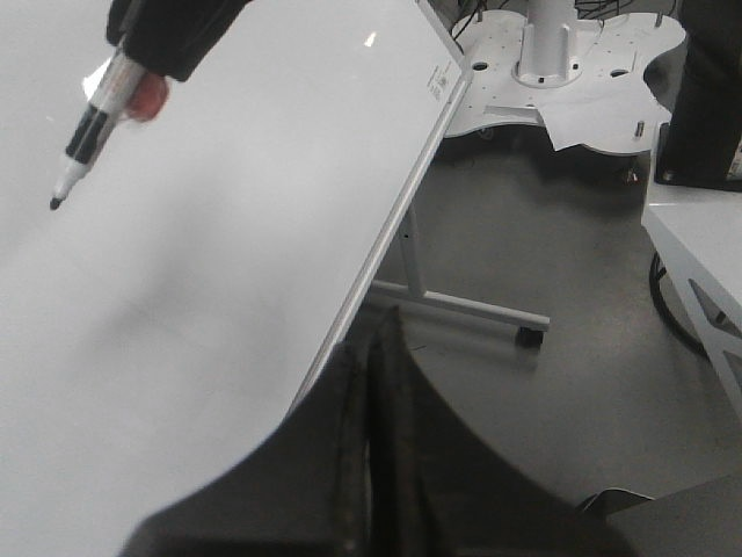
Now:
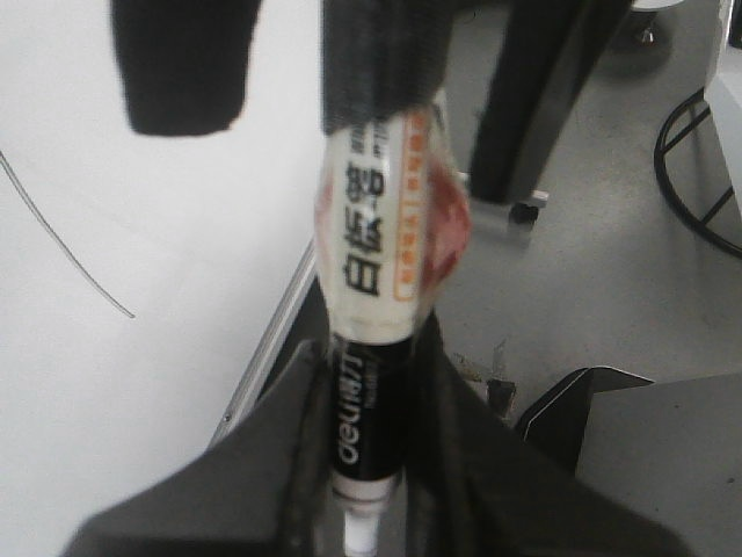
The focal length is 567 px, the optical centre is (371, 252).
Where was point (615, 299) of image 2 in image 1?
[624, 422]
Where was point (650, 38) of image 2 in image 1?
[634, 178]
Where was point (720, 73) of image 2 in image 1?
[650, 204]
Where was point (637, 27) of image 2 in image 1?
[620, 168]
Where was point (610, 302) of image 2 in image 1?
[620, 424]
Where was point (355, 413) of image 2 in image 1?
moved
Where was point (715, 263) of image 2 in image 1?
[720, 384]
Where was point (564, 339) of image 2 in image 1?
[577, 463]
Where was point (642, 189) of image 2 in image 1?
[641, 313]
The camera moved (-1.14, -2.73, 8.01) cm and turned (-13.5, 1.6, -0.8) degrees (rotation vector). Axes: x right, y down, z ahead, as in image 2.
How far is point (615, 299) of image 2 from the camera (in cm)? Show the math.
Same point in image 1: (624, 422)
Lens distortion: small
Corrected for the turn = (624, 422) rotated by (13.5, -1.6, 0.8) degrees = (594, 286)
Parallax in x = 594 - 615 = -21 px
Pixels from centre = 594 - 371 = 223 px
Depth = (focal length * move right - pixels from centre * move ahead) / parallax = (567 * (-1.14) - 223 * 8.01) / (-21) = (-646.38 - 1786.23) / (-21) = -2432.61 / (-21) = 115.8 cm
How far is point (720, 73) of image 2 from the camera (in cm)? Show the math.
Same point in image 1: (650, 204)
Lens distortion: small
Corrected for the turn = (650, 204) rotated by (13.5, -1.6, 0.8) degrees = (645, 70)
Parallax in x = 645 - 720 = -75 px
Pixels from centre = 645 - 371 = 274 px
Depth = (focal length * move right - pixels from centre * move ahead) / parallax = (567 * (-1.14) - 274 * 8.01) / (-75) = (-646.38 - 2194.74) / (-75) = -2841.12 / (-75) = 37.9 cm
